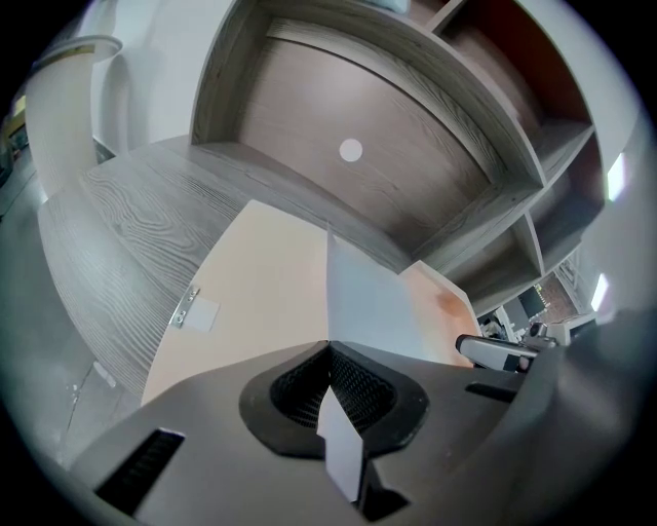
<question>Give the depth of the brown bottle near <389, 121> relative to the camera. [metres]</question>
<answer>I don't see any brown bottle in this image.</answer>
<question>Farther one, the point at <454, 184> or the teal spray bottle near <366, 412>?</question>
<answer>I can't answer that: there isn't a teal spray bottle in the photo.</answer>
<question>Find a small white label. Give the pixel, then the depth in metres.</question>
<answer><195, 307>, 0.102 meters</answer>
